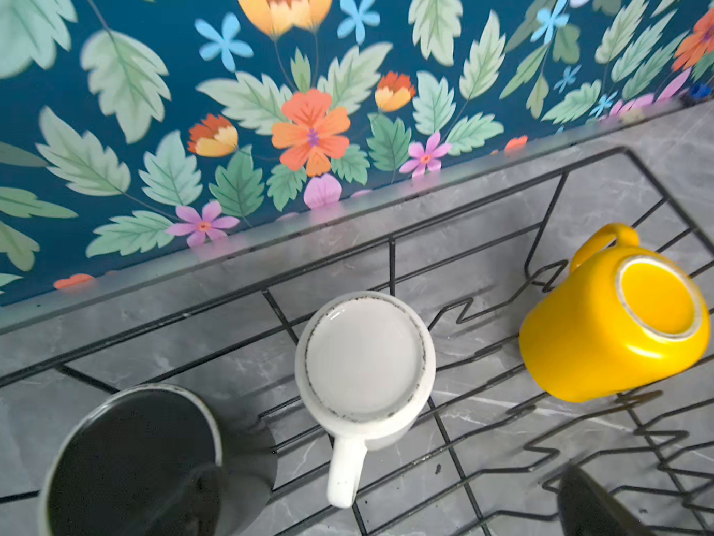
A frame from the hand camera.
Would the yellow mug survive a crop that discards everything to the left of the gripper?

Yes.

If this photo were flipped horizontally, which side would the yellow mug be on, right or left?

Left.

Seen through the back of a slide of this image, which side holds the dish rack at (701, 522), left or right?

Left.

